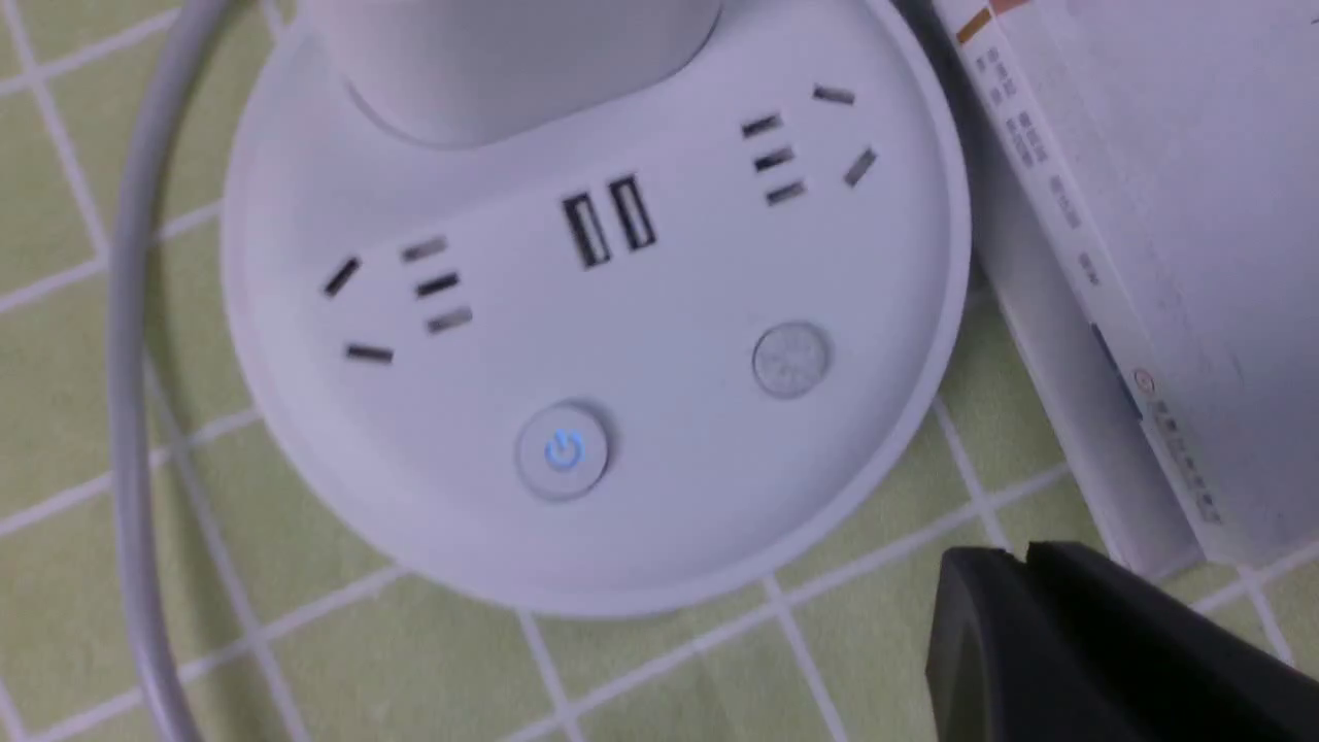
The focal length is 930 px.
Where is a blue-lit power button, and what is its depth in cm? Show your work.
Location: (561, 441)
Edge pixels: (549, 408), (575, 497)
Apparent size = sqrt((575 - 549)**2 + (497 - 408)**2) = 93 px
True size ~ 1.6 cm
Distance from the camera = focal length * true size / apparent size = 930 * 1.6 / 93 = 16.0 cm
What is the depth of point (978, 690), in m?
0.10
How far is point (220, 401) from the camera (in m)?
0.18
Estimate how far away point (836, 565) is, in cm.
19.1
